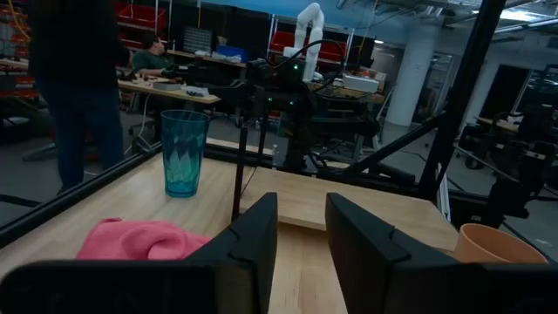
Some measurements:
If this picture were projected onto a screen, which side would the orange-brown cup be on for the audience in front: right or left?
A: right B: left
A: right

Which way should the orange-brown cup slide to reach the nearer side edge of the photo, right or left?
A: right B: left
A: right

Taking image rows numbered from the top, is the row of the teal tumbler minus the row of the orange-brown cup positive or negative?
A: positive B: negative
B: negative

With col = int(2 * x / width), which index would the teal tumbler get, column 0 or column 1?
A: column 1 B: column 0
B: column 0

